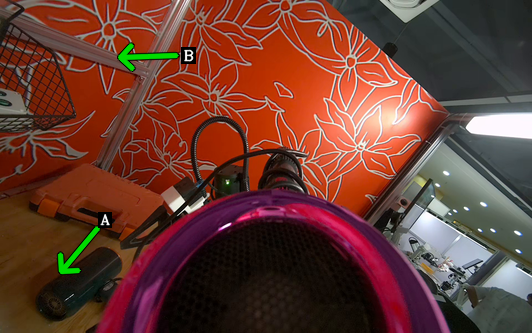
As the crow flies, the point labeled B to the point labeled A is 0.517 metres.
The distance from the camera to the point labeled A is 0.409 metres.
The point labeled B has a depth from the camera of 0.530 metres.
